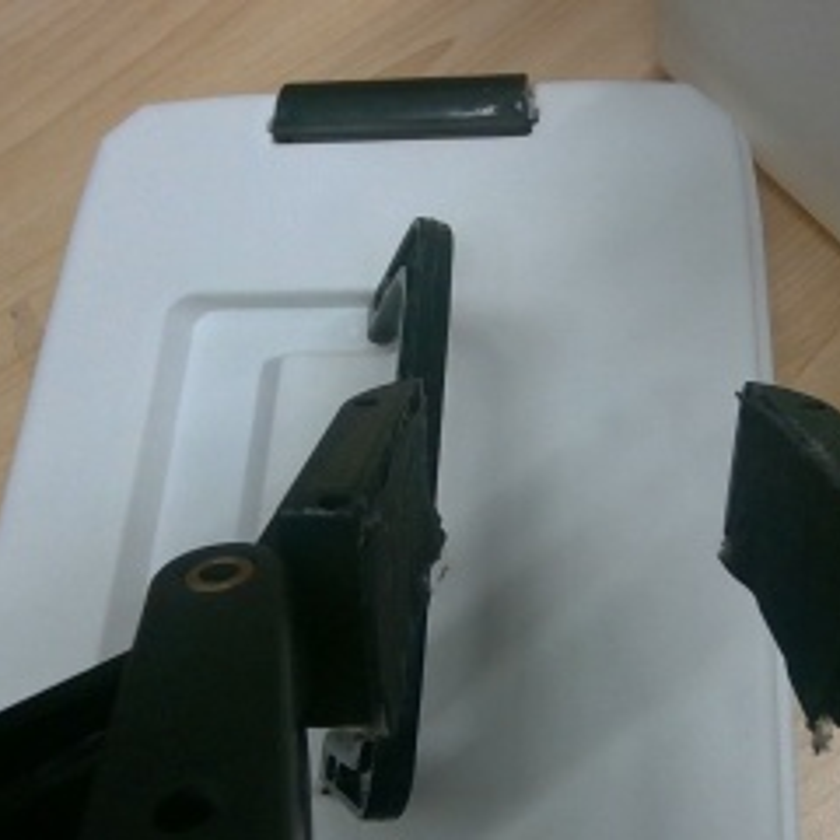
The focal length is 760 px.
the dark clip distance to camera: 20 cm
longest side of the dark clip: 7 cm
